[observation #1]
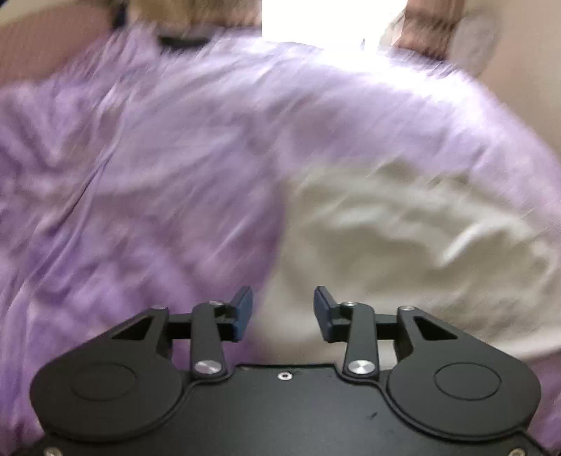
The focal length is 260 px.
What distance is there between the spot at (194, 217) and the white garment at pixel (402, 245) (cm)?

25.7

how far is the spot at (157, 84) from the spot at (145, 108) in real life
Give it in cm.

15.1

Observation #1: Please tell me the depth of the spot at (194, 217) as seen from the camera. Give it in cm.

31.3

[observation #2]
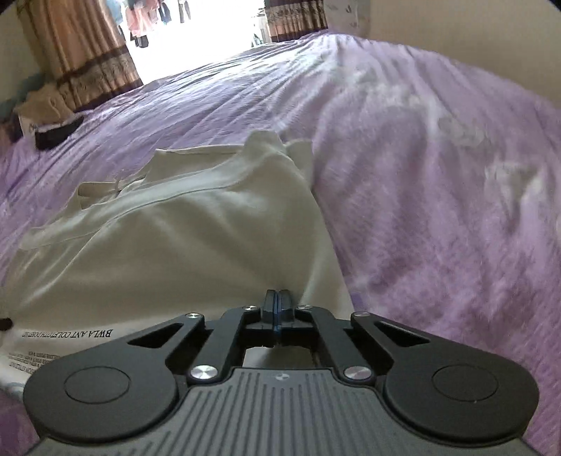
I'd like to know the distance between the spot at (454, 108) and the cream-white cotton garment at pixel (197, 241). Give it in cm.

38.0

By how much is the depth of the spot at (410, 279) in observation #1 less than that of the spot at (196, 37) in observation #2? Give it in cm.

153.9

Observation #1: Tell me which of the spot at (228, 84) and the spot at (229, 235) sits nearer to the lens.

spot at (229, 235)

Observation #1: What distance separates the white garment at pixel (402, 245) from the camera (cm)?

28.0

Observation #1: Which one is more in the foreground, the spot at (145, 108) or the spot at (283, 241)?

spot at (283, 241)

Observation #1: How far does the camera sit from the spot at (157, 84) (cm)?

59.9

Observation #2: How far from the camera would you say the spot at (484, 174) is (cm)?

18.8

